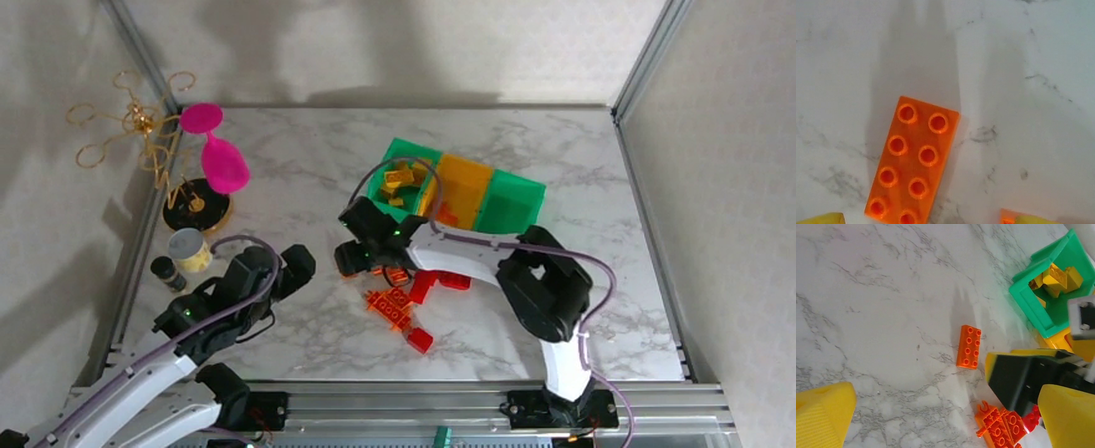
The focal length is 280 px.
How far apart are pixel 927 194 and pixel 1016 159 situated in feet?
0.152

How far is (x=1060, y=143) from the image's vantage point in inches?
5.30

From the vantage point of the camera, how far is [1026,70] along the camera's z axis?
0.141 m

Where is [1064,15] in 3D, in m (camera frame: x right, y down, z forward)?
(0.058, -0.047, 0.140)

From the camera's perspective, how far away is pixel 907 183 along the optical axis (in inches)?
5.20

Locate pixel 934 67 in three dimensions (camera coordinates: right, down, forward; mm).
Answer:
(-6, -23, 148)

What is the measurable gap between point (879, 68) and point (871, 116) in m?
0.027

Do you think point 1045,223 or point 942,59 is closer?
point 1045,223

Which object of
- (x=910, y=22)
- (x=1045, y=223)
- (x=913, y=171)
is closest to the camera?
(x=1045, y=223)

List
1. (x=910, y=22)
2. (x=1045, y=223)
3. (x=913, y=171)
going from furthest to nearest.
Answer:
(x=910, y=22), (x=913, y=171), (x=1045, y=223)

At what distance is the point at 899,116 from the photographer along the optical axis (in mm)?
133

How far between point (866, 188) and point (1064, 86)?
11.4cm

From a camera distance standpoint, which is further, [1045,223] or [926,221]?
[926,221]

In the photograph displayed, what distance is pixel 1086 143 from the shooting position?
5.23 inches

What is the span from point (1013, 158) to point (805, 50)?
0.133 metres

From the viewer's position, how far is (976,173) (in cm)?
13.9

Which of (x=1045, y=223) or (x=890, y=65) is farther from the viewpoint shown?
(x=890, y=65)

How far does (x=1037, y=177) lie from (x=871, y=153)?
86 mm

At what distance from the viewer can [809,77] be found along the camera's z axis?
0.159 meters

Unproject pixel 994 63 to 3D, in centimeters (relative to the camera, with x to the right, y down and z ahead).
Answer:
(2.4, -2.5, 14.3)

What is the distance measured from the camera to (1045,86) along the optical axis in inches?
5.45

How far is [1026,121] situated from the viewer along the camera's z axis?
138 mm

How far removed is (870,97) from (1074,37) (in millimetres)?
108
